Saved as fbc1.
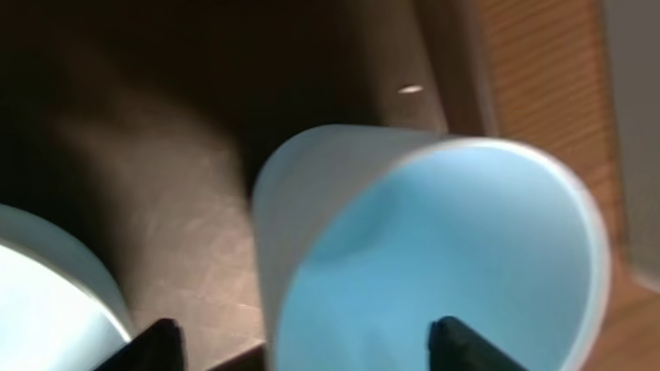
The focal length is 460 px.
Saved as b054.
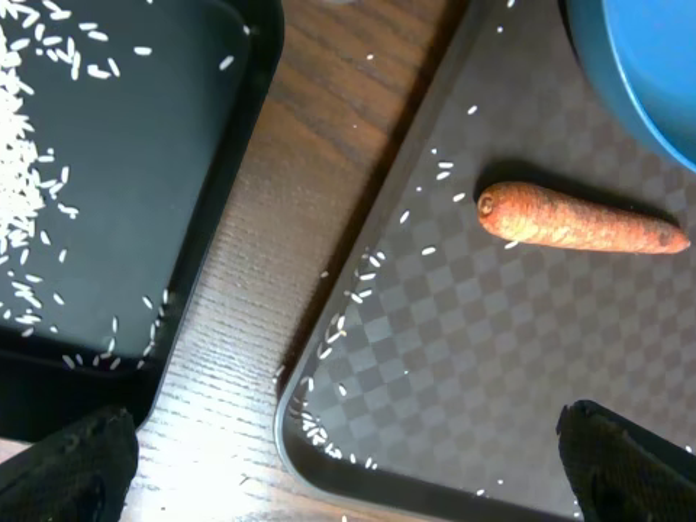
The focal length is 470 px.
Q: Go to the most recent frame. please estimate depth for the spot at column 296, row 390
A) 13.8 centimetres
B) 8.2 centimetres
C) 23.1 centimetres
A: C)
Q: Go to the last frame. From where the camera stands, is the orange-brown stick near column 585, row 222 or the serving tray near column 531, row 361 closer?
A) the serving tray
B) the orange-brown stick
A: B)
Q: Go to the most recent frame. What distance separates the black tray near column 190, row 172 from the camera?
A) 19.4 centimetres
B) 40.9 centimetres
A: A)
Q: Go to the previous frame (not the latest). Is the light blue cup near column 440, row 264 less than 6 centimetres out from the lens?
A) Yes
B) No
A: B)
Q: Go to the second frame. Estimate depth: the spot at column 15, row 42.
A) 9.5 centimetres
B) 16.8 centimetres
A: B)
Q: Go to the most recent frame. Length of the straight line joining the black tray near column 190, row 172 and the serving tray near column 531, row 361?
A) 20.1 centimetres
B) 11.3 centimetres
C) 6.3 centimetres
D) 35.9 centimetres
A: A)
